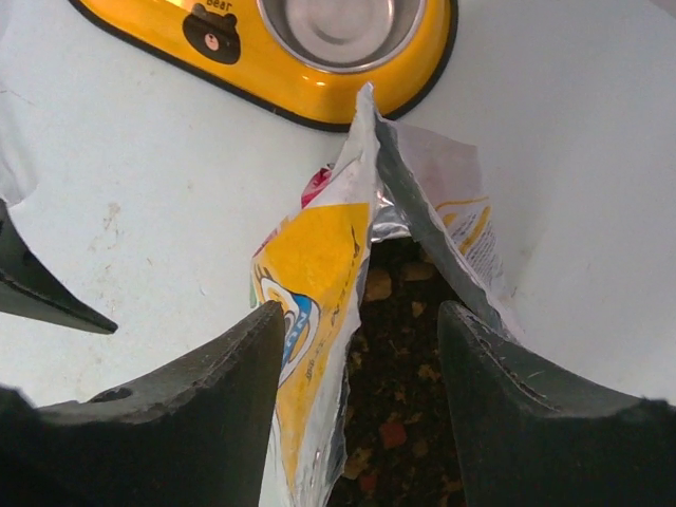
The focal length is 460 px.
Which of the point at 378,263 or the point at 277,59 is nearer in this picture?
the point at 378,263

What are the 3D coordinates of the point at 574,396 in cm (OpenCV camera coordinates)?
(3.7, 2.2, 6.8)

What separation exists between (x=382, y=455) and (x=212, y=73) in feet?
1.122

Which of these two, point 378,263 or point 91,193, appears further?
point 91,193

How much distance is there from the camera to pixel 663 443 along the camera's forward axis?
0.133ft

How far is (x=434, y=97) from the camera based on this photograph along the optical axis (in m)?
0.421

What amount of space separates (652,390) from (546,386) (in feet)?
1.547

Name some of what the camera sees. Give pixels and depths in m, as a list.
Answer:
- pet food [395, 370]: 0.280 m

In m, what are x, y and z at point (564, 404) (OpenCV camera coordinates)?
(0.033, 0.022, 0.064)

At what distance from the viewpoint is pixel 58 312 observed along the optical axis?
0.756ft

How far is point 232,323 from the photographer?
0.426m

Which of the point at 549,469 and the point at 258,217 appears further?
the point at 258,217

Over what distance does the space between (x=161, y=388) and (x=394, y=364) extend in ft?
0.704

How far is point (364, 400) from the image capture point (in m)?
0.280

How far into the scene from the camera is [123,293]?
423 millimetres

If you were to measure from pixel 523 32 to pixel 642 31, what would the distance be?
0.120 meters

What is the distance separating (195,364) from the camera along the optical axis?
93 mm

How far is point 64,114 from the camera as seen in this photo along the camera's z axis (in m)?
0.415
